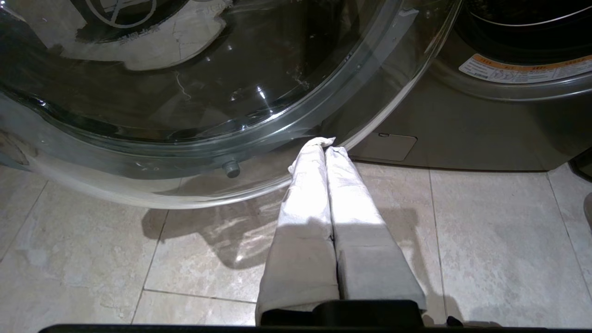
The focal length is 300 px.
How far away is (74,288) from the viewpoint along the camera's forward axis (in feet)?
2.180

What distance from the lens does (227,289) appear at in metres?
0.670

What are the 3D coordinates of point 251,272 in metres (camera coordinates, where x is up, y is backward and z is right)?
(-0.234, -0.689, -0.099)

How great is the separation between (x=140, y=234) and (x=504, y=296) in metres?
0.864

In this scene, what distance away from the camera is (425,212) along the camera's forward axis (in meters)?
0.770

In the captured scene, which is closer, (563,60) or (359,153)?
(563,60)

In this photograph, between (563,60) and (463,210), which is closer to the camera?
(563,60)

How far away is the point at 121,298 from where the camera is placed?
65.6 cm

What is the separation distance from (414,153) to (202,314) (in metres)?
0.624

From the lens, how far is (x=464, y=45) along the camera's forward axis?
52.3 cm

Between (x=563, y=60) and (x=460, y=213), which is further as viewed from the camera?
(x=460, y=213)

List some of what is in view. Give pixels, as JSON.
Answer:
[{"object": "open door", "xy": [208, 93]}]

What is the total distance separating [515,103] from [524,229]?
1.176ft

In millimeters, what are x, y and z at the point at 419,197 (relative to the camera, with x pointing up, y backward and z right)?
(-69, -792, 331)

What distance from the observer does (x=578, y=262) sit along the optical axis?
715 millimetres

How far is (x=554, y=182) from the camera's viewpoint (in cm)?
82.2

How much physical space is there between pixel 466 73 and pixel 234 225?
60.2cm

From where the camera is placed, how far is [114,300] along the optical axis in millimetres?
654
